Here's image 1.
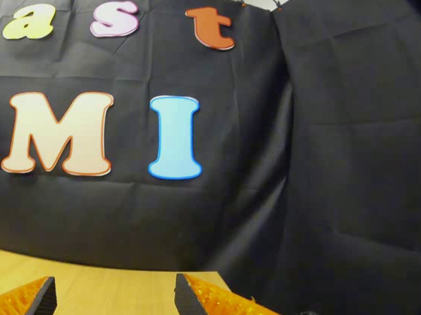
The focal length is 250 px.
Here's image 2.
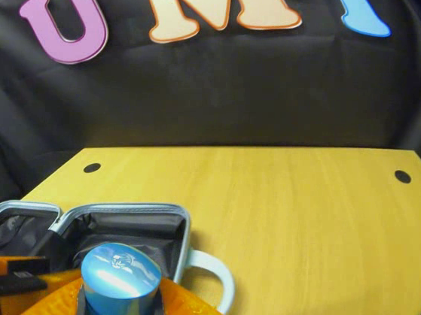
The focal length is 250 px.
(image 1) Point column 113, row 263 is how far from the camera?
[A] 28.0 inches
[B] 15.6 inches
A
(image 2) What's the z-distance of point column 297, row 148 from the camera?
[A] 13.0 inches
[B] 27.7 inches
B
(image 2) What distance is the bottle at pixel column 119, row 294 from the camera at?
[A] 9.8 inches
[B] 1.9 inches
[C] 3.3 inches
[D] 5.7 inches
C
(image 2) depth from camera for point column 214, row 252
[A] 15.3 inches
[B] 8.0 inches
A
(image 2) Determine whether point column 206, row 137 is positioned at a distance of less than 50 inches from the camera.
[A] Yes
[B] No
A
